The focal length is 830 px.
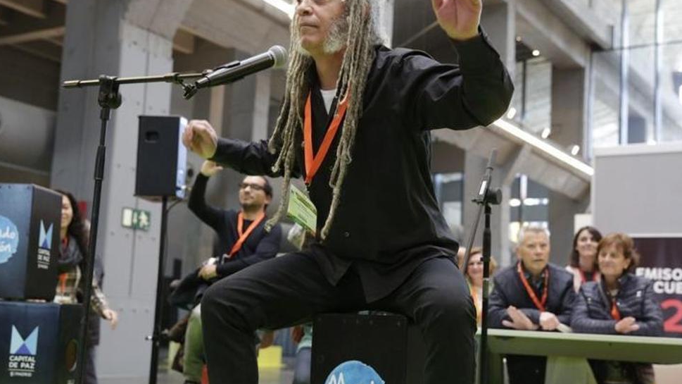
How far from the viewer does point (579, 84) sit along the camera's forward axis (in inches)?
666

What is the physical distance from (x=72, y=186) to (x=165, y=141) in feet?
11.2

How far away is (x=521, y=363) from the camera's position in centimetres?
444

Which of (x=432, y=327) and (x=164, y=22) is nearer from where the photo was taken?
(x=432, y=327)

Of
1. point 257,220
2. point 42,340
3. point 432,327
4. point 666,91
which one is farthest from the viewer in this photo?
point 666,91

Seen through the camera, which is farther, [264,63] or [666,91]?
[666,91]

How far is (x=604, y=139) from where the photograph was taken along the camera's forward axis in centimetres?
1669

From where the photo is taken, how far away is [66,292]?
456cm

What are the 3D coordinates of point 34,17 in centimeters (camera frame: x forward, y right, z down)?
(1551, -570, -324)

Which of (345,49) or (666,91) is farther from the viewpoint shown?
(666,91)

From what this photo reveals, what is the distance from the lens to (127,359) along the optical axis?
7.66 m

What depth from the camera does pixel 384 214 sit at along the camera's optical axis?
220 centimetres

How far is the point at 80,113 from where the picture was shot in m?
8.12

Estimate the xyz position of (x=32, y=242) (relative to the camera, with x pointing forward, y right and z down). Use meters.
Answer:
(3.55, -1.32, 0.21)

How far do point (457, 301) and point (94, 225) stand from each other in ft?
3.83

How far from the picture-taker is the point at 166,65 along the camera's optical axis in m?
8.23

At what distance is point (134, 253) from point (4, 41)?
10119mm

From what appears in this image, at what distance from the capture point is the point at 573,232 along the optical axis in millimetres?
18290

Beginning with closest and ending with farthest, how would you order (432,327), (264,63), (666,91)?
(432,327) < (264,63) < (666,91)

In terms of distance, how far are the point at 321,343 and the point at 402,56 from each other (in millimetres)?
836

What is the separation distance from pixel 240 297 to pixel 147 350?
612cm

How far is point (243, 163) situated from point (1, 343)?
1.64 meters

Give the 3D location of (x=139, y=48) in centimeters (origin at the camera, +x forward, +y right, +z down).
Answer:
(789, -191, -135)
